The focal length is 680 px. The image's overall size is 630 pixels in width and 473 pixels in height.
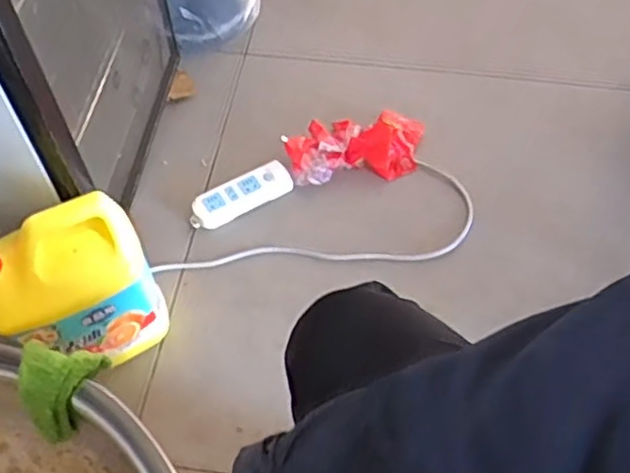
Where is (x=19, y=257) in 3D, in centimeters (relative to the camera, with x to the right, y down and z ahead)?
(-32.4, 2.3, 74.1)

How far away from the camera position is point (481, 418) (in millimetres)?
348

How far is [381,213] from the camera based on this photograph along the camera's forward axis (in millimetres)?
1059

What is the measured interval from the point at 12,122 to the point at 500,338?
580 millimetres

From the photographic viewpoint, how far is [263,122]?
123.4cm

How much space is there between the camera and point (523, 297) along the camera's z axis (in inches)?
39.39

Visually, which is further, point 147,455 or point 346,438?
point 147,455

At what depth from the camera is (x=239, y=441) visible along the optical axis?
0.87 meters

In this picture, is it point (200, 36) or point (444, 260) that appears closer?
point (444, 260)

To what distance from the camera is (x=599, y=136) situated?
3.761 ft

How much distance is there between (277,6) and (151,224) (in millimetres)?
901

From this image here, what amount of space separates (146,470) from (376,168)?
23.39 inches

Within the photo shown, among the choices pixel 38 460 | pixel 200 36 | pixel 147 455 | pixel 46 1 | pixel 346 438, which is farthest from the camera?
pixel 200 36

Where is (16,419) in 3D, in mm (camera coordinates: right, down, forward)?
(-344, 211, 782)

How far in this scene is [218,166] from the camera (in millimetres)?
1158

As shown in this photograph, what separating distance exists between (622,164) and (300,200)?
0.54 metres

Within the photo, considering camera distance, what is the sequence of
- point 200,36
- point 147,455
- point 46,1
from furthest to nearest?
1. point 200,36
2. point 46,1
3. point 147,455

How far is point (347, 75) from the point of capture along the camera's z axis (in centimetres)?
122.5

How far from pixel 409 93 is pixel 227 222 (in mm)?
417

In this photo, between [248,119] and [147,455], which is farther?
[248,119]

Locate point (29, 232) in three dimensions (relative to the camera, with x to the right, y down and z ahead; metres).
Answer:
(-0.311, -0.005, 0.738)

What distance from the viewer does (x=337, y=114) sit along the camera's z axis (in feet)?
4.18

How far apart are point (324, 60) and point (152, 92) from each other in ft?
1.11
